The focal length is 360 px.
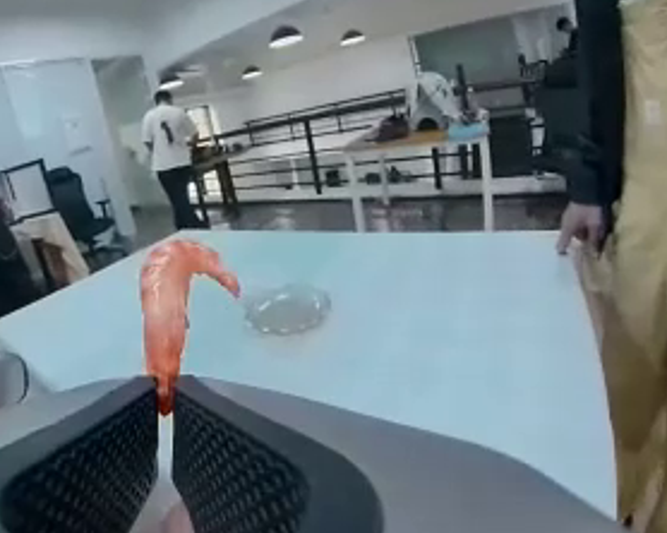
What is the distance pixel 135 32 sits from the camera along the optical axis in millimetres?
3189

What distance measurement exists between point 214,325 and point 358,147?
1998 mm

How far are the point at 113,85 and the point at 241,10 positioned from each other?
1817 mm

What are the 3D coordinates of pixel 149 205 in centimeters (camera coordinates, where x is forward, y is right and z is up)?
(399.6, -219.4, 71.4)

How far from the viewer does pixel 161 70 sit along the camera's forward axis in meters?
3.63

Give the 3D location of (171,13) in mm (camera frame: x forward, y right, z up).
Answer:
(3174, -1616, 2862)

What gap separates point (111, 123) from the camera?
11.003ft

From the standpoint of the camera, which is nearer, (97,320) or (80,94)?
(97,320)

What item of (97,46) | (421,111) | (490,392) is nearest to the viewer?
(490,392)

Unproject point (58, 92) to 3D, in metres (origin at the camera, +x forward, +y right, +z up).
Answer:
(2.574, -2.602, 1.705)

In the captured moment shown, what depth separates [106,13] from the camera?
2.81 metres

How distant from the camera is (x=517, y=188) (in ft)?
9.87

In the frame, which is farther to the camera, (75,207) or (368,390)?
(75,207)

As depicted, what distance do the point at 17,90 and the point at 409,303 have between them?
3.73 meters

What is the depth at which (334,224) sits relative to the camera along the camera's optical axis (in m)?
3.10

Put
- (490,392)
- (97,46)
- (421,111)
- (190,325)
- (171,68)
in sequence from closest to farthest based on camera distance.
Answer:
(490,392) → (190,325) → (421,111) → (97,46) → (171,68)

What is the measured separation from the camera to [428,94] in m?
2.33

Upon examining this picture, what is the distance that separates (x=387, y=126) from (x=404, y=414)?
237.2 centimetres

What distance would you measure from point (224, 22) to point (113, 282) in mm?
3378

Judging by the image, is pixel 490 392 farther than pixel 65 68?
No

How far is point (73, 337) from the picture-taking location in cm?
64.4

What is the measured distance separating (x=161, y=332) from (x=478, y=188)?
10.985ft

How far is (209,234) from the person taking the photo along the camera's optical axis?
3.942 ft
